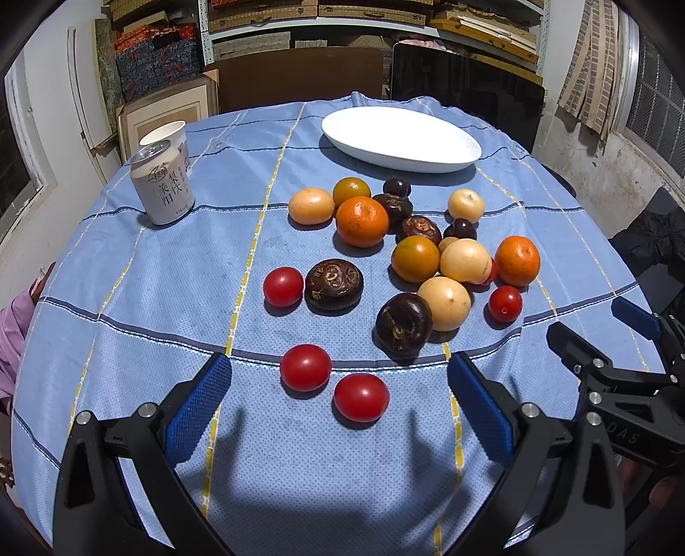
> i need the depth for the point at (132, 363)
16.0 centimetres
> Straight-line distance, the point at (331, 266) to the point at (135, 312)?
18.7 centimetres
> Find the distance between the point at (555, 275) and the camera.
22.3 centimetres
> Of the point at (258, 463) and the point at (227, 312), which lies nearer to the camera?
The point at (258, 463)
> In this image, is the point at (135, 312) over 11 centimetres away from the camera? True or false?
True
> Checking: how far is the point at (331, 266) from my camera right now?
19.6 centimetres
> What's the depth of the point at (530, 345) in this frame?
17.5 centimetres
